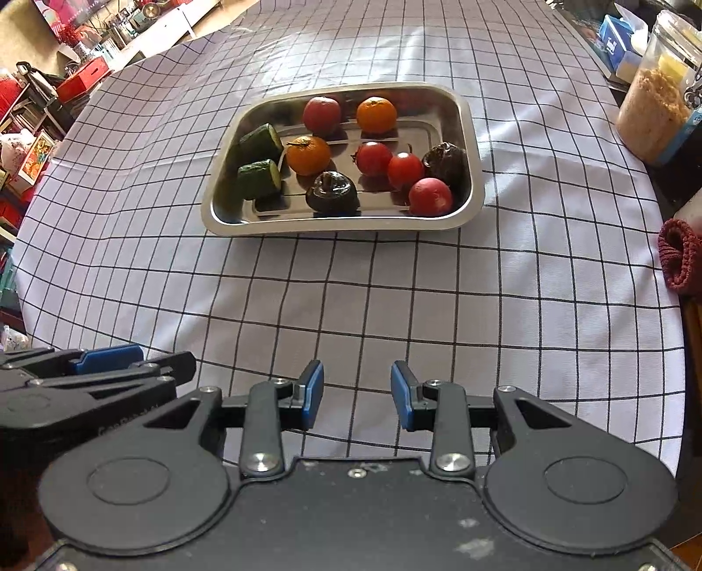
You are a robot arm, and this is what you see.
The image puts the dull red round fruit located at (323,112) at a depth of 30.2 cm.
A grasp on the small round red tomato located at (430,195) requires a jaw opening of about 3.6 cm.
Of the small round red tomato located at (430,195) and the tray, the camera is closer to the small round red tomato.
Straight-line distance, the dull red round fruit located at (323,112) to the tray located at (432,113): 11.7 cm.
